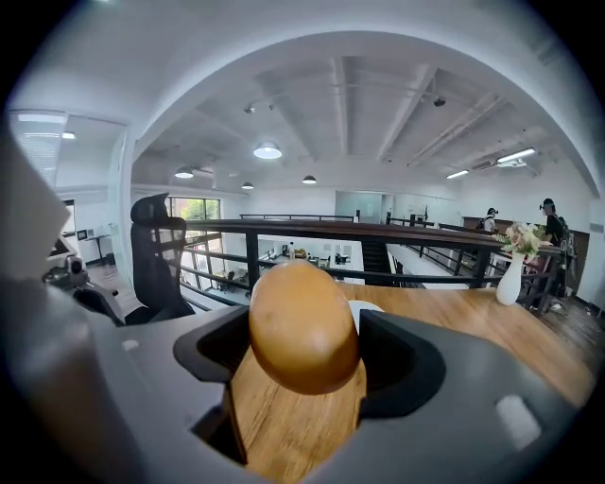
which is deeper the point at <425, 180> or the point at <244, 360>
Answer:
The point at <425, 180>
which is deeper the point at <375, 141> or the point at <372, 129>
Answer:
The point at <375, 141>
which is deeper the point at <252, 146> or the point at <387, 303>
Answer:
The point at <252, 146>
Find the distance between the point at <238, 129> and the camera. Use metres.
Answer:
3.26m
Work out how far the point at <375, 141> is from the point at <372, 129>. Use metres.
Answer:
0.74m
